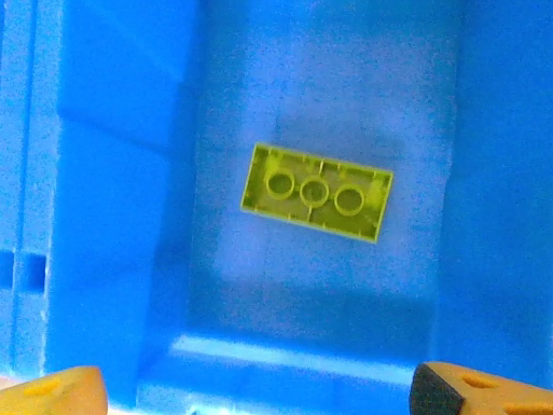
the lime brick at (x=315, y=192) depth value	0.197 m.
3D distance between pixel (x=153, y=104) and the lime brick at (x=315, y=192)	0.081 m.
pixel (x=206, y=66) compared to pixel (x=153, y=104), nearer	Pixel (x=153, y=104).
